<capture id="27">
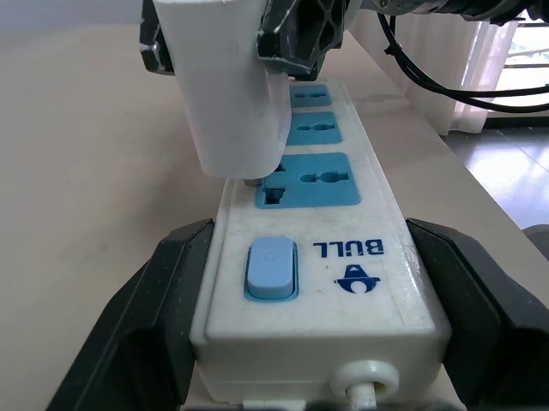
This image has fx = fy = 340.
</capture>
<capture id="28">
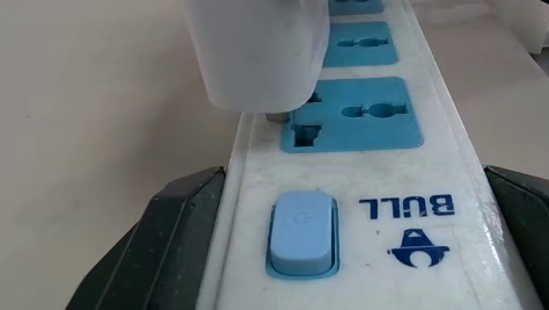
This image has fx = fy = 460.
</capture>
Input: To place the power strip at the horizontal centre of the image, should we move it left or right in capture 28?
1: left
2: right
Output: 1: left
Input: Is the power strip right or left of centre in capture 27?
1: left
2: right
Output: 2: right
